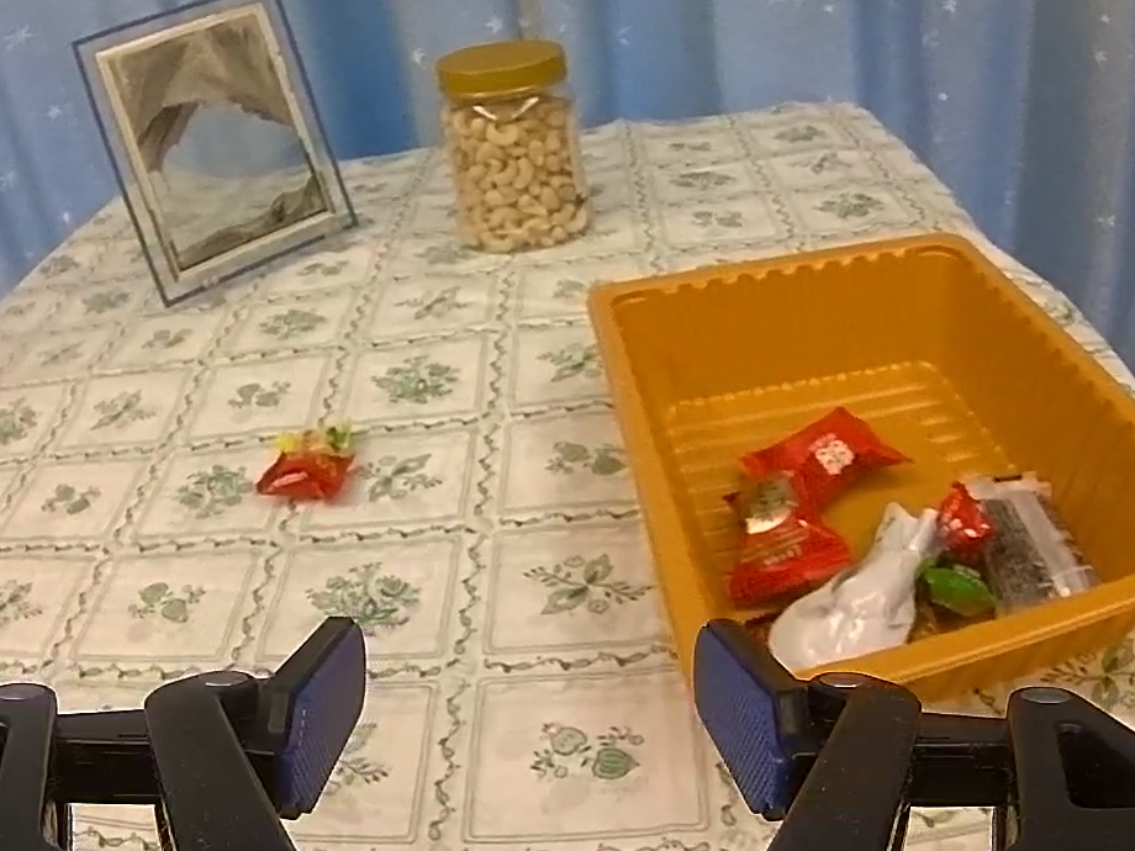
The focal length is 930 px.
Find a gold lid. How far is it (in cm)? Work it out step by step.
Location: (480, 73)
Edges: (438, 80), (565, 57)
Size in pixels = √((565 − 438)² + (80 − 57)²) = 129 px
True size ≈ 9.1 cm
Depth = focal length × true size / size in pixels = 930 × 9.1 / 129 = 65.6 cm
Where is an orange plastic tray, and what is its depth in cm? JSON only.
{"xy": [912, 334], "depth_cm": 47.4}
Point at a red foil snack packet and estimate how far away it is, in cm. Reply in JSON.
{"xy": [788, 551], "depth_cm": 35.0}
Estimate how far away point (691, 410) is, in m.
0.48
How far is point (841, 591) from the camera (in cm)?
32.4
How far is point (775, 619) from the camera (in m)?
0.32
